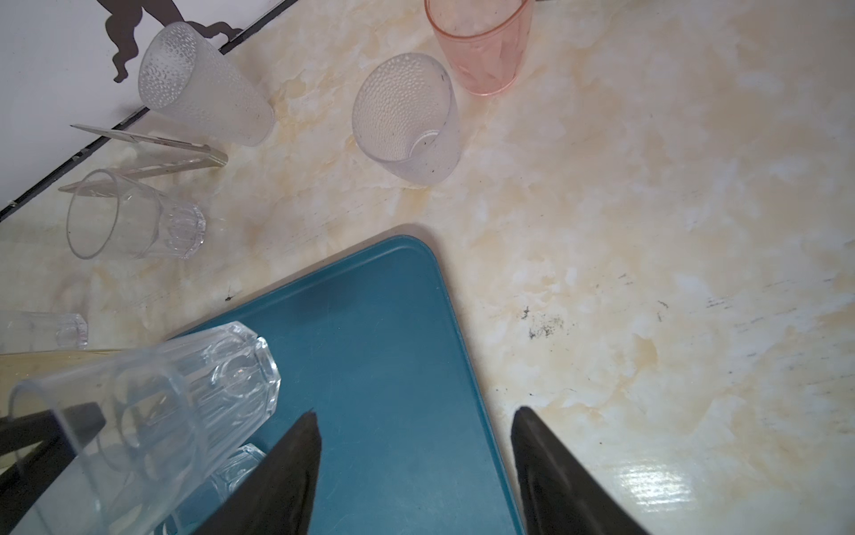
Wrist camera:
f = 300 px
Toward which side of the frame must the teal tray at (360, 329) be moved to get to the frosted tumbler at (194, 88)? Say left or right.
Answer: Left.
Up or down: where is the teal tray at (360, 329) in the image relative to the frosted tumbler?
Answer: Down.
Does the gripper undershoot the frosted tumbler with its fingertips when it advances 40 centimeters in its pointing direction?
Answer: No.
